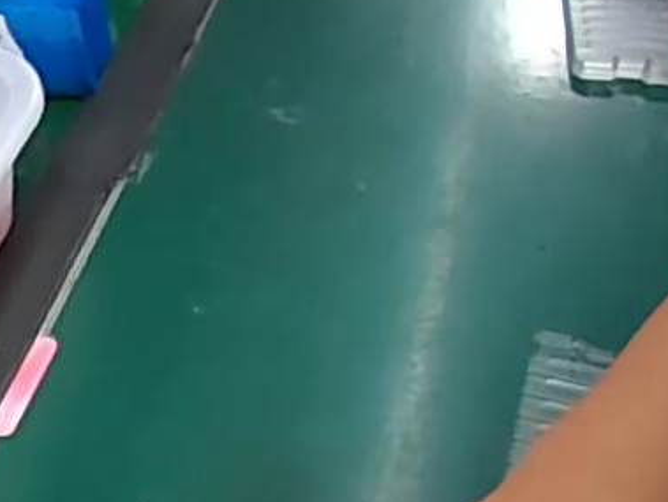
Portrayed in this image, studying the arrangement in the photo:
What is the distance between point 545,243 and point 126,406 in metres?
0.219

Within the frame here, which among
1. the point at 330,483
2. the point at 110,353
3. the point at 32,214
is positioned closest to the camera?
the point at 330,483

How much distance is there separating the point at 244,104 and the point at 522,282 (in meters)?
0.197

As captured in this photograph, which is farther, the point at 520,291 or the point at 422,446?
the point at 520,291

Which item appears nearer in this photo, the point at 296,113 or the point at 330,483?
the point at 330,483

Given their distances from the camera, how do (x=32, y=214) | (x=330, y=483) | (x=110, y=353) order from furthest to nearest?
(x=32, y=214) → (x=110, y=353) → (x=330, y=483)

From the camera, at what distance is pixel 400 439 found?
43.3 centimetres

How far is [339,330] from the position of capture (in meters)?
0.473

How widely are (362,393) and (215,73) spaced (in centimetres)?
24.0

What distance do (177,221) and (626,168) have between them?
243mm

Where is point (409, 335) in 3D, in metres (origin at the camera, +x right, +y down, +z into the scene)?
(0.035, 0.039, 0.472)

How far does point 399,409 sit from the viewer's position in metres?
0.444

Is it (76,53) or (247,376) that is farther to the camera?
(76,53)

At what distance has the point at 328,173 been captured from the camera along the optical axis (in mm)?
543

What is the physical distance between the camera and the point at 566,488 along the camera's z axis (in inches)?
11.39

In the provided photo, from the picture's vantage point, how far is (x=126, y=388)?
0.451 meters

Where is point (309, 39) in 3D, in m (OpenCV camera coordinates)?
(-0.014, -0.128, 0.624)

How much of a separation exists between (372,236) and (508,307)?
0.079 metres

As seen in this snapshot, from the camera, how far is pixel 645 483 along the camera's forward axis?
0.285m

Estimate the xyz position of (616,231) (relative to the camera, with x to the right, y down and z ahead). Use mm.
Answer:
(146, -10, 516)

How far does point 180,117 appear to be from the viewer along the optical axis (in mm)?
585

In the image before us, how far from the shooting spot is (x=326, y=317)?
18.79 inches

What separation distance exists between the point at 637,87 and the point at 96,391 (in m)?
0.360
